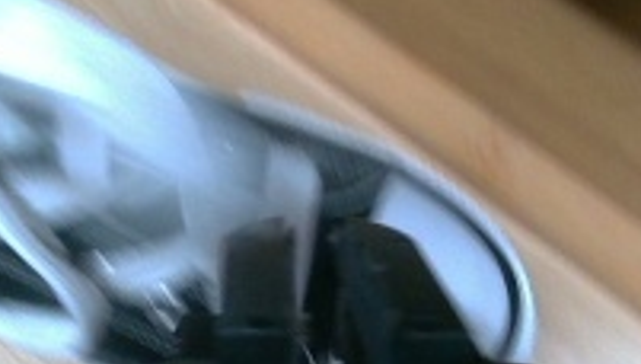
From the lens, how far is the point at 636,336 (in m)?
0.22

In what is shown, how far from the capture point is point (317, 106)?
0.23 m

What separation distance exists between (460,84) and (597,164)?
0.05m

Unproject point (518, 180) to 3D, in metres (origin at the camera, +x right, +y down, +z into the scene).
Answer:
(0.061, 0.000, 0.224)

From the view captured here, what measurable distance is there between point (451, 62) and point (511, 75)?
2.1 centimetres

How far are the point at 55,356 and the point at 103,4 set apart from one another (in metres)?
0.12

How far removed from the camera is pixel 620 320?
21.9 cm

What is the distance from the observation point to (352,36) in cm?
23.9

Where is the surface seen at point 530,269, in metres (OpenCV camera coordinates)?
(0.064, 0.028, 0.221)

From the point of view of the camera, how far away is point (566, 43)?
0.824 feet

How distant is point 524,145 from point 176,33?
119 millimetres

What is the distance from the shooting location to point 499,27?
0.820ft

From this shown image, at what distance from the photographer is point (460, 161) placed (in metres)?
0.23

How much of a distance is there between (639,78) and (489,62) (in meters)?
0.05

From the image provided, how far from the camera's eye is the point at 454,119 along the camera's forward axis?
0.23 meters

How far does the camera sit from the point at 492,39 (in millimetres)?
248

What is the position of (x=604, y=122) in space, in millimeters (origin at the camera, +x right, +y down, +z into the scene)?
(92, -19, 240)
